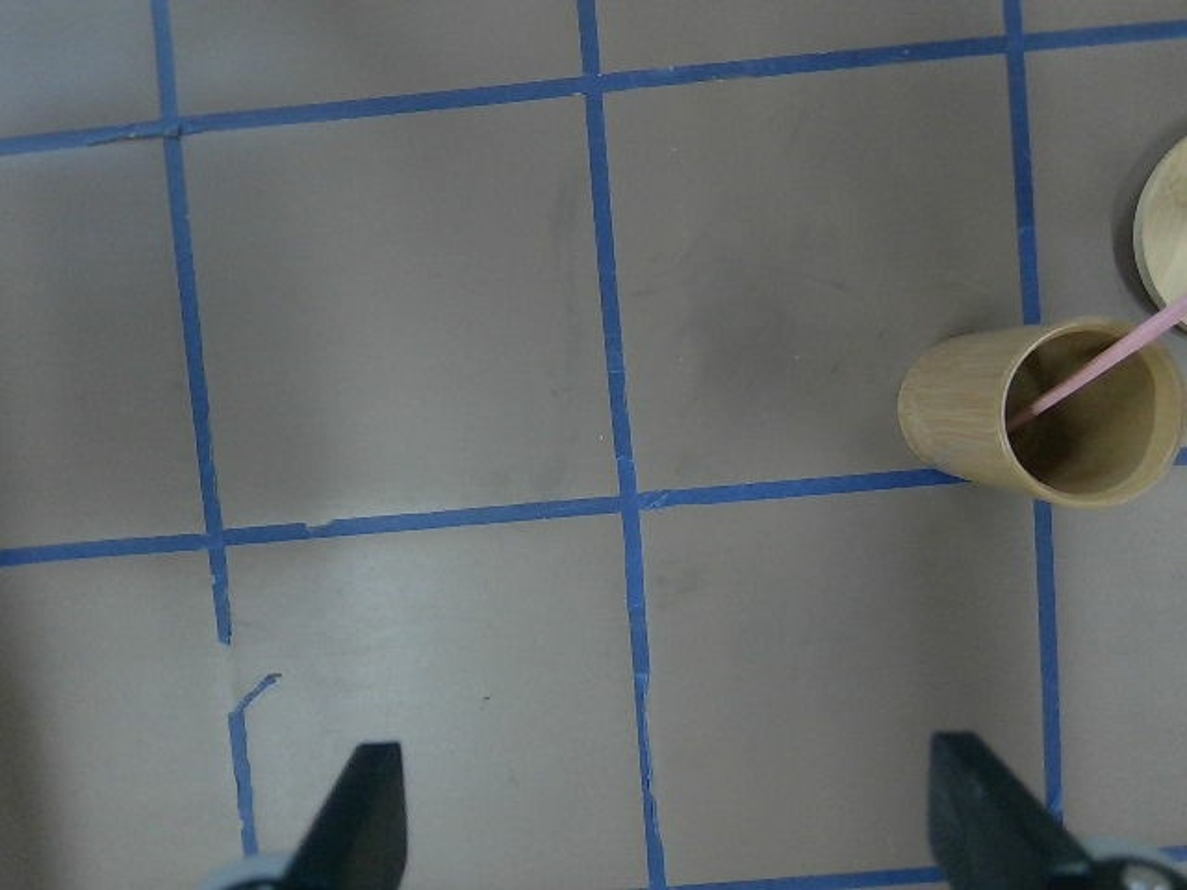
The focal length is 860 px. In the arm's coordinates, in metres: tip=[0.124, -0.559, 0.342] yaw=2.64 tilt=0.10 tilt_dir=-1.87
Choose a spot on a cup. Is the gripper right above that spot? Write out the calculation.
Cup: at (1102, 445)
Going straight down, the gripper lands at: (633, 539)
Gap right in the picture ≈ 0.223 m
Gap up in the picture ≈ 0.051 m
Picture right, in the arm's axes = (cos(yaw), sin(yaw)) = (cos(2.64), sin(2.64)) = (-0.877, 0.481)
Picture up, in the arm's axes = (-sin(yaw), cos(yaw)) = (-0.481, -0.877)
Move = gap right × picture right + gap up × picture up = 0.223 × (-0.877, 0.481) + 0.051 × (-0.481, -0.877) = (-0.220, 0.063) m
New position = tip + move = (0.124, -0.559) + (-0.220, 0.063) = (-0.096, -0.496) m
Distance to move = √((-0.220)² + 0.063²) = 0.229 m
Lined up (within 0.02 m)? 0.229 ≥ 0.02, so no
